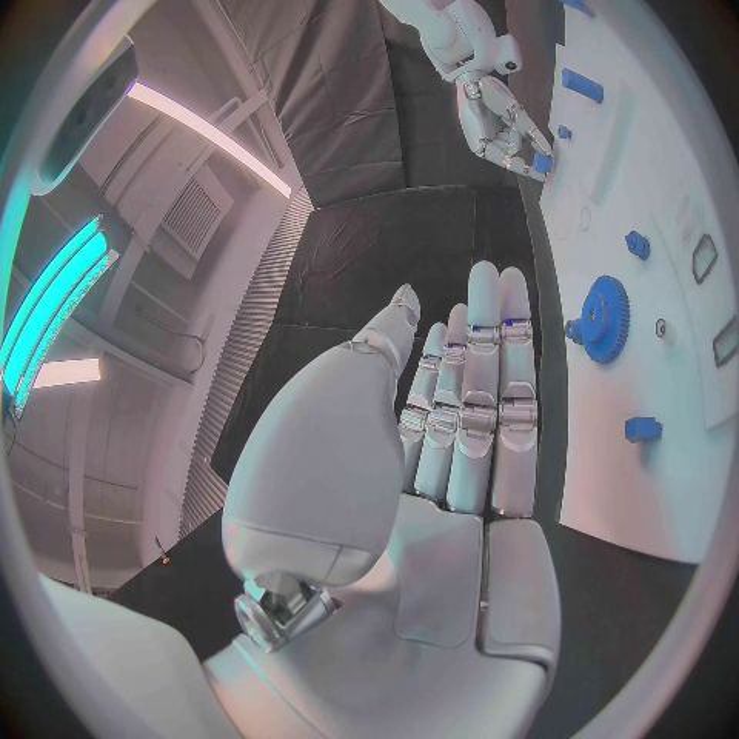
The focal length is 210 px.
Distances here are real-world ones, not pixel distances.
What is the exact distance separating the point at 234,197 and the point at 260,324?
1418 mm

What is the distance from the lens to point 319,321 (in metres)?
1.013

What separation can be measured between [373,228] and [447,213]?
0.405m

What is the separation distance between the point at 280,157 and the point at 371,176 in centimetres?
188.1

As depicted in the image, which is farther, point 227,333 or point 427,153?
point 227,333

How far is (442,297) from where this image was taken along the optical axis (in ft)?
2.645

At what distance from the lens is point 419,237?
36.62 inches

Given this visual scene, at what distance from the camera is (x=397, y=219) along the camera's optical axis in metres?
1.015

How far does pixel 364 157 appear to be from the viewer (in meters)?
1.003

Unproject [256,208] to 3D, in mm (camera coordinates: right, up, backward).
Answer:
(-1205, 1341, -1700)

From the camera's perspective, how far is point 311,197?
1.263m

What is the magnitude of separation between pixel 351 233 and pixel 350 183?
13.07 inches

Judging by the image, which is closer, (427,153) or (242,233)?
(427,153)

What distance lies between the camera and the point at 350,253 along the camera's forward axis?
105.8 centimetres

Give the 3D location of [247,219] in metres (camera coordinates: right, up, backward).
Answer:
(-1.278, 1.231, -1.670)

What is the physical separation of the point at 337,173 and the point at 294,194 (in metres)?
0.913

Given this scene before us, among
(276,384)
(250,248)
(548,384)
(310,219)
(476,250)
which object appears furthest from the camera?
(250,248)

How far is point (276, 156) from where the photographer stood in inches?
76.99

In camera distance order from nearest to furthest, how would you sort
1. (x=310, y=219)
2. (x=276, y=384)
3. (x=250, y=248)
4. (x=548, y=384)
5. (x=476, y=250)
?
(x=548, y=384) → (x=476, y=250) → (x=276, y=384) → (x=310, y=219) → (x=250, y=248)

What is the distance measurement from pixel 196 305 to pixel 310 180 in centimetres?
140.5

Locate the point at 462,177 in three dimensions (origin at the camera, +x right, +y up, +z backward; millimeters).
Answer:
(519, 903, -951)

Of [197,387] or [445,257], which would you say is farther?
[197,387]

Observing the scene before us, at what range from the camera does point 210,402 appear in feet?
4.313
